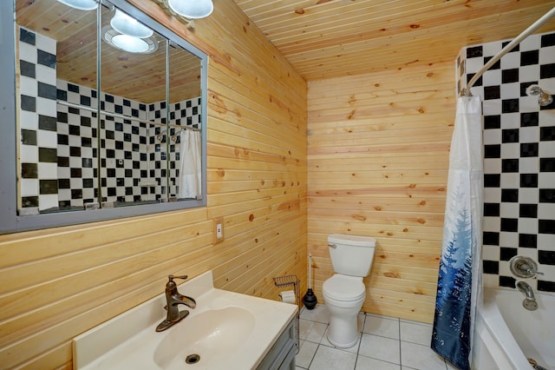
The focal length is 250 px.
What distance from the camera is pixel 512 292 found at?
6.36ft

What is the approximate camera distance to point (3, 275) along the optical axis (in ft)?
2.14

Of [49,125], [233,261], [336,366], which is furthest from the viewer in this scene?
[336,366]

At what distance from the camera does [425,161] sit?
241 cm

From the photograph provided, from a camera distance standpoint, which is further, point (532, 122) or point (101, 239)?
point (532, 122)

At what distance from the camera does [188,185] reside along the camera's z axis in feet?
4.17

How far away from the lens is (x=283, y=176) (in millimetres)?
2254

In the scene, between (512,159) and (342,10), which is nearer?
(342,10)

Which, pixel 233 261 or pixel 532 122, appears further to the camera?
pixel 532 122

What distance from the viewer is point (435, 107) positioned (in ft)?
7.82

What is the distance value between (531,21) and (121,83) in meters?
2.69

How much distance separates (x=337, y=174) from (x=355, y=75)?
1.04m

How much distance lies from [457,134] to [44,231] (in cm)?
239

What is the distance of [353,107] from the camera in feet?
8.68

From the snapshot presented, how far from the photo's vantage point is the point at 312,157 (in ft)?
9.28

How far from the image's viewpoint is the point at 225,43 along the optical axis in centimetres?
150

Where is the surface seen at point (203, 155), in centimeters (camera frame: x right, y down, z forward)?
(-40, -16, 134)

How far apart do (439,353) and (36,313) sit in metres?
2.46

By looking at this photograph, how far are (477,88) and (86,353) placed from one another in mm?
2929

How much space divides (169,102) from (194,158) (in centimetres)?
29

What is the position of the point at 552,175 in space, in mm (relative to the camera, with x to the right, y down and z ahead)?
(2077, -75, 1889)

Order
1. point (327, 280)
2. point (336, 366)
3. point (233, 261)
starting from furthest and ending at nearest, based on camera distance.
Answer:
point (327, 280), point (336, 366), point (233, 261)

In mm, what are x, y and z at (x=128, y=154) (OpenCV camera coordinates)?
(-609, -126, 1025)
